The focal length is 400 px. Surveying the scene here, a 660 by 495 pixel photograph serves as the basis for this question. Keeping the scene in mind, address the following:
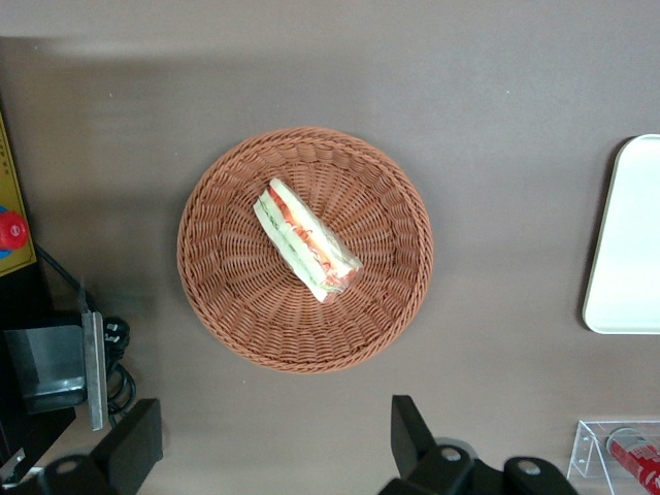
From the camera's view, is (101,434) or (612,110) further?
(101,434)

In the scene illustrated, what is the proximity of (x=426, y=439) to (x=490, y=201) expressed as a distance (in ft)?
1.45

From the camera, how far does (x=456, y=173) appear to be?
19.48 inches

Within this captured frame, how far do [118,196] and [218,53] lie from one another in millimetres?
209

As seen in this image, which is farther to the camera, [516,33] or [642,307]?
[642,307]

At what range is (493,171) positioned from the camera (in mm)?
496

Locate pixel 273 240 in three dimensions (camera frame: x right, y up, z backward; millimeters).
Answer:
(-63, 13, -430)

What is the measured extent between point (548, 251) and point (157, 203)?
0.51 meters

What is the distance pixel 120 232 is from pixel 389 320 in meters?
0.35

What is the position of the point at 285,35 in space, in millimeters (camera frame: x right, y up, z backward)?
(-54, 244, -448)

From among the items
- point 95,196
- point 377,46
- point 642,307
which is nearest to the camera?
point 377,46

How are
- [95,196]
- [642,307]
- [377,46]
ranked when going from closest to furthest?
[377,46] < [95,196] < [642,307]

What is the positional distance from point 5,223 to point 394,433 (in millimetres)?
479

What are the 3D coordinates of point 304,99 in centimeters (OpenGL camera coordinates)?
(-3.3, 17.9, -46.5)

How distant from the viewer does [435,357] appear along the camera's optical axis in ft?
1.84

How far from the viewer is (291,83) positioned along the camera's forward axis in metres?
0.46

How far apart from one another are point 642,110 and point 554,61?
13.0 cm

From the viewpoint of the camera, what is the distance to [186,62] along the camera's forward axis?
45.1 cm

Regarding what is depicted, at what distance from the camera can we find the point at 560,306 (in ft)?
1.80

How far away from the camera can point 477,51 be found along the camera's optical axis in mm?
459

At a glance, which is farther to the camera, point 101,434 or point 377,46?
point 101,434

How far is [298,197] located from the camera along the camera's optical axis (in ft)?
1.48

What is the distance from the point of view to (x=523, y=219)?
51.3 centimetres
